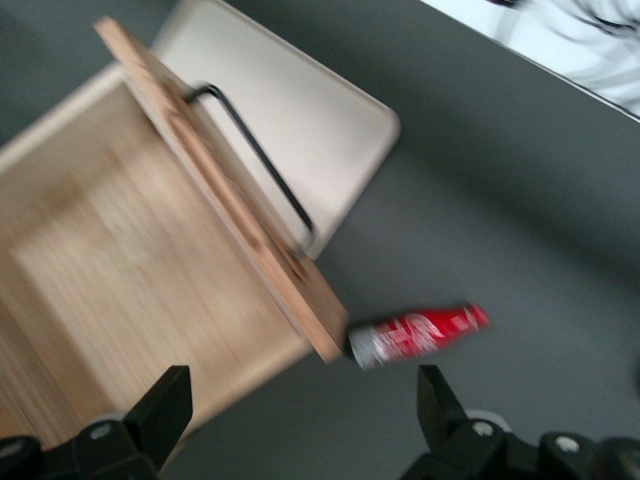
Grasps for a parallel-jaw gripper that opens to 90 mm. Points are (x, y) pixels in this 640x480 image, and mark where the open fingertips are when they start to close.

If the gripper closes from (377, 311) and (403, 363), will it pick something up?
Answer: Yes

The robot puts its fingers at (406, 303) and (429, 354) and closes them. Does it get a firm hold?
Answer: Yes

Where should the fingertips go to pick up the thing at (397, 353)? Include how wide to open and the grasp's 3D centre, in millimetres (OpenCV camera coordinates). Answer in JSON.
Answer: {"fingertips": [[404, 300], [421, 359]], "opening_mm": 89, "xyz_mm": [127, 129, 553]}

